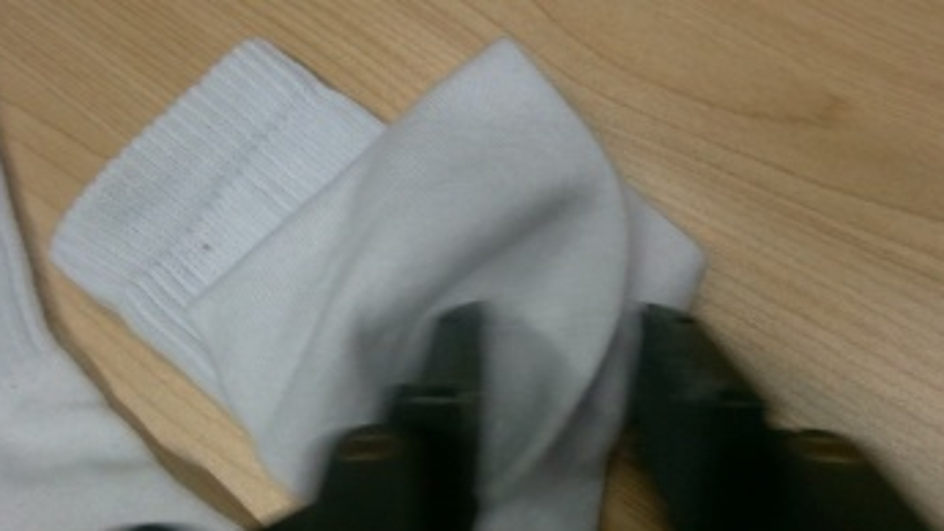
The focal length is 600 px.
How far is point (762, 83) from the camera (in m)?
0.130
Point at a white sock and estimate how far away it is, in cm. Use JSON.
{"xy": [283, 275], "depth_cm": 10.7}
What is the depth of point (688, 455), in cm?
7.5
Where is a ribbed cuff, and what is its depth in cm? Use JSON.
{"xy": [264, 132], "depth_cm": 14.0}
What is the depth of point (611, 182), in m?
0.101
